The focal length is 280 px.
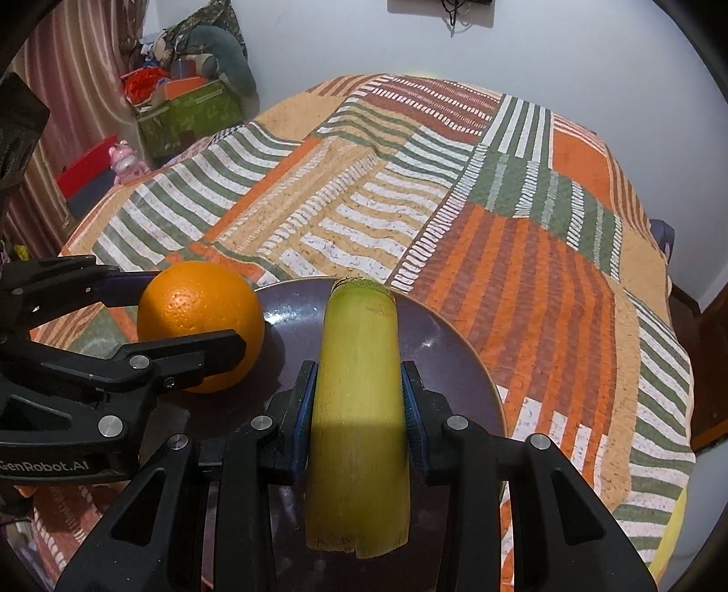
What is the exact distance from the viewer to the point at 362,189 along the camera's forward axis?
0.837ft

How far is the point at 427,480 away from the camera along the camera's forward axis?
0.211 ft

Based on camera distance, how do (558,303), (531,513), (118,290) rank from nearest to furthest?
(531,513) → (118,290) → (558,303)

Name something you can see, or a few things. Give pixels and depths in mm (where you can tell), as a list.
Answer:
- pink toy (125,159)
- green box (187,113): 919 mm

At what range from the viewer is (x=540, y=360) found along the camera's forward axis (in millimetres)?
146

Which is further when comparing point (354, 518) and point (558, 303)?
point (558, 303)

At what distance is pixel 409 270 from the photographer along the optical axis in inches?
7.76

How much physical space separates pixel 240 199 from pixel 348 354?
0.240 metres

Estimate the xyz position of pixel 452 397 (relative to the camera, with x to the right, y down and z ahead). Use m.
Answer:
(0.049, 0.048, 0.131)

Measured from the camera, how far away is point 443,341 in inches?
5.84

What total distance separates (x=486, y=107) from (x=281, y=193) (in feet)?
1.217

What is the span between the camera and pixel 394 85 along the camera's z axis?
13.67 inches

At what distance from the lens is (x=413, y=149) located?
0.298 metres

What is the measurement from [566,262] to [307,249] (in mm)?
225

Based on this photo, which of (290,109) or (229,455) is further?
(290,109)

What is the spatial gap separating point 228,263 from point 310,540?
0.200 meters

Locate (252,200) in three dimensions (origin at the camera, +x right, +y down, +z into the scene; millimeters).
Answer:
(-105, -104, 261)

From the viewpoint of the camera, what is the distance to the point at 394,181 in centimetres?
26.4
